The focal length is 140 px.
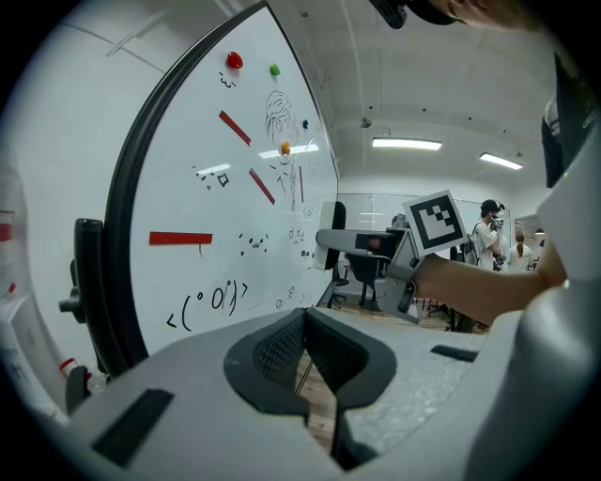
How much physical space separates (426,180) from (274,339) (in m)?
4.089

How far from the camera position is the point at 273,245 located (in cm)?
26.8

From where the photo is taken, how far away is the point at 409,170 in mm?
2655

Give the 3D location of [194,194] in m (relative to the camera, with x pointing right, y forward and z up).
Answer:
(-0.105, 0.117, 0.044)

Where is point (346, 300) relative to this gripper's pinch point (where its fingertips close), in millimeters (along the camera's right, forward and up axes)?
(918, 2637, -1214)

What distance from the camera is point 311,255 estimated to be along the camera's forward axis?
1.705 feet

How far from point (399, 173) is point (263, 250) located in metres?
3.778

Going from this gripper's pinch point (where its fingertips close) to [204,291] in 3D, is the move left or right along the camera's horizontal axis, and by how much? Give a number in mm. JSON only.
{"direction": "left", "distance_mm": 114}

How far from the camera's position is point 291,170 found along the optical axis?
0.318m

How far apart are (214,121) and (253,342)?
208 mm

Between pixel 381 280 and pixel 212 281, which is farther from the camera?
pixel 381 280

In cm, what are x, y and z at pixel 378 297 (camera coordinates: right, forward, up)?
(10.4, 16.9, -7.8)

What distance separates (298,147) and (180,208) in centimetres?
33.7

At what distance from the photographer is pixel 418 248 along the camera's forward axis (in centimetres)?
12.6

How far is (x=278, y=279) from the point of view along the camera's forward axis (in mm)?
291

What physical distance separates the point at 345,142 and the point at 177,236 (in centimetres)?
345.8

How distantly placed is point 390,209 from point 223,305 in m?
3.446

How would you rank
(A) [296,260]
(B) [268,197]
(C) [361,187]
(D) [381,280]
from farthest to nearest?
(C) [361,187], (A) [296,260], (B) [268,197], (D) [381,280]

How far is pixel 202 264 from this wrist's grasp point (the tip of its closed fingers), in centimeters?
11.7

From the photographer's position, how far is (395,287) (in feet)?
0.511

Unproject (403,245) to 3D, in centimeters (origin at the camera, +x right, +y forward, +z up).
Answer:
(11.3, 13.7, -0.7)

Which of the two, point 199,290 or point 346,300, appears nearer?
point 199,290

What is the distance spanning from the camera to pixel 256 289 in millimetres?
222

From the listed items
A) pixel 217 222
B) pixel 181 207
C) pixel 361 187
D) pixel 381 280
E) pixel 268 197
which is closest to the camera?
pixel 181 207

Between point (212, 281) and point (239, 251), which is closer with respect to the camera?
point (212, 281)

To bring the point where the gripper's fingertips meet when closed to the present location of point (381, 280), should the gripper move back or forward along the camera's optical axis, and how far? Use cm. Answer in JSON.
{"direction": "forward", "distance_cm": 5.9}

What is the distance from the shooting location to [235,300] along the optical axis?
0.579 ft
